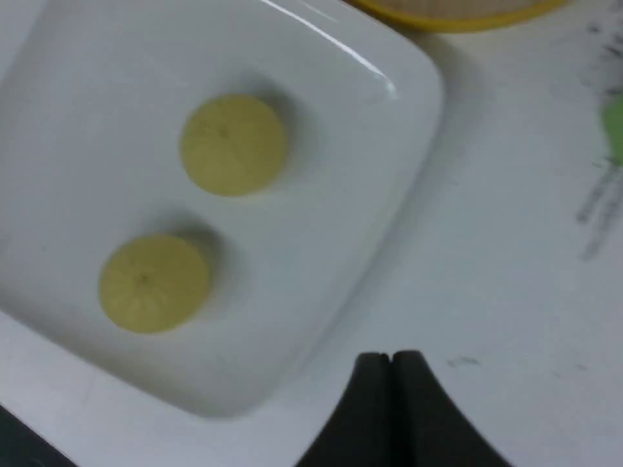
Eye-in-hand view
What's the 3D distance the spot at (441, 67) to the spot at (418, 84)?
=> 3.0 cm.
Does the gap between the lens and the spot at (476, 111) exceed 60 cm? (yes/no)
=> No.
Depth estimate for the spot at (418, 84), please.
=> 31.4 cm.
Camera-to-spot at (520, 46) range?
=> 32.6 cm.
